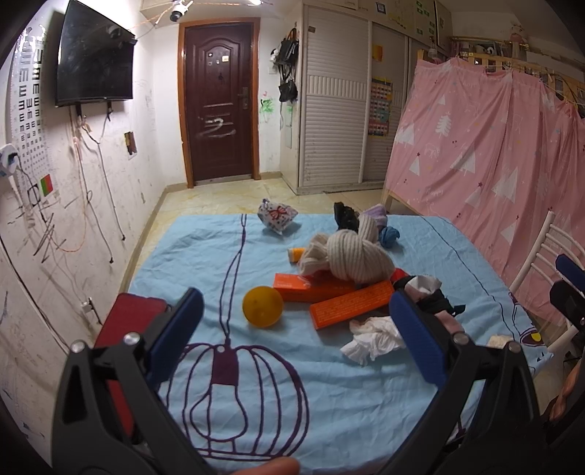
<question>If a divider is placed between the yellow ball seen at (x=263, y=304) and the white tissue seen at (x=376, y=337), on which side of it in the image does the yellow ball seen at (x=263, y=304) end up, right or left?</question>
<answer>left</answer>
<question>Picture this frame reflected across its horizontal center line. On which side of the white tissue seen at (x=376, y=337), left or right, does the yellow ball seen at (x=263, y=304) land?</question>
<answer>left</answer>
